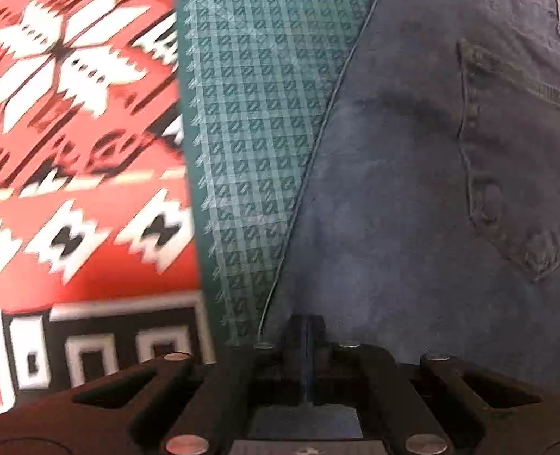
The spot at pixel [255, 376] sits 3.7 inches from the camera.
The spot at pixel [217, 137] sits 7.2 inches from the camera.
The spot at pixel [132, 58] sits 7.3 inches from the camera.
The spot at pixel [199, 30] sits 7.6 inches from the camera.
